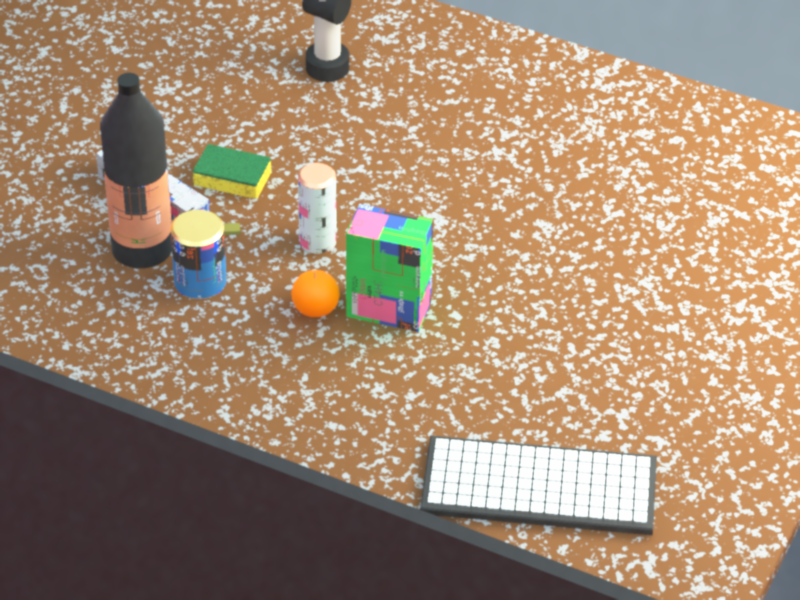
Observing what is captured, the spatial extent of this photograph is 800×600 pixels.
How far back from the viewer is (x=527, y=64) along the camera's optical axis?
390.5 centimetres

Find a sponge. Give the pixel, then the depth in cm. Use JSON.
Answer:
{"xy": [232, 171], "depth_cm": 367.1}

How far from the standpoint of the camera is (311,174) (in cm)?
351.3

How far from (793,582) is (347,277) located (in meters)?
1.220

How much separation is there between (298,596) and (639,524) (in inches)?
17.93

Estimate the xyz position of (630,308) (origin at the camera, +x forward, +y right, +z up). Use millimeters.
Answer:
(3520, 324, -12)

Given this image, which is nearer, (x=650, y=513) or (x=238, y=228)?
(x=650, y=513)

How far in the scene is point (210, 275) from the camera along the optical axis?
3.491 metres

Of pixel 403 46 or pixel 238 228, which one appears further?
pixel 403 46

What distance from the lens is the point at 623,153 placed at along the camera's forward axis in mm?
3756

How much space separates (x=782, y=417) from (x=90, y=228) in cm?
103.0

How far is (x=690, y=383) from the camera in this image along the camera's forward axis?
341.7cm

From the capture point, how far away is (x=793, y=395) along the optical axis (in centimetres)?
340.3

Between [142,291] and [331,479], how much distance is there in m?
0.690

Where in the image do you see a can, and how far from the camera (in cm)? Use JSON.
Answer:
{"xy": [317, 208], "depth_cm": 352.5}

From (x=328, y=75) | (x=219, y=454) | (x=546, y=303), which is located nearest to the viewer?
(x=219, y=454)

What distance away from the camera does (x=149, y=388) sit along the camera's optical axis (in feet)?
11.150

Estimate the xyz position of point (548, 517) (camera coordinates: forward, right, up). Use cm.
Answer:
(322.4, 19.1, -28.0)

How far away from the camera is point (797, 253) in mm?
3604
